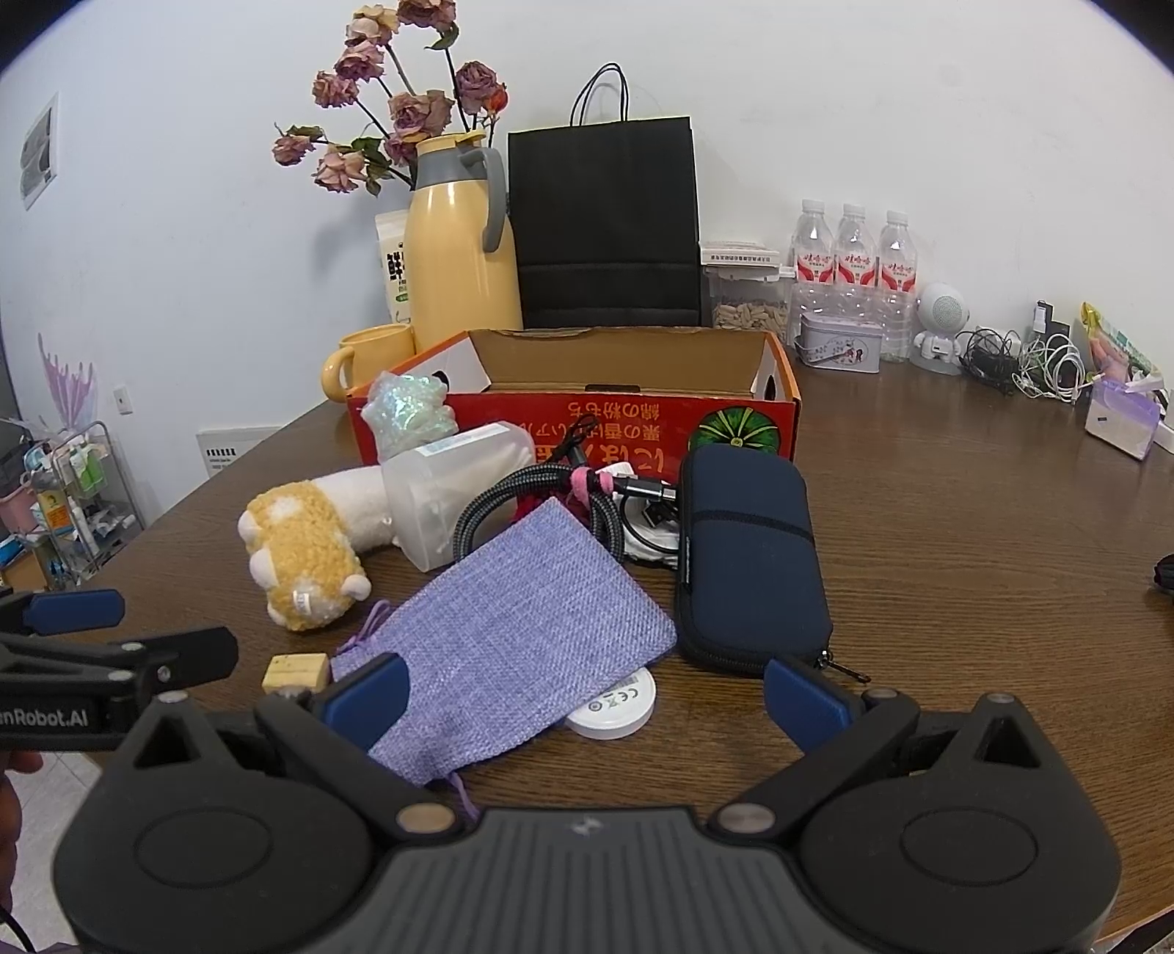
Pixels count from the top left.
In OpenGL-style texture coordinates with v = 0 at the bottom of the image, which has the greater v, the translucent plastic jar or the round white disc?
the translucent plastic jar
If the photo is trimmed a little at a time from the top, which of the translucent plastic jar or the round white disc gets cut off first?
the translucent plastic jar
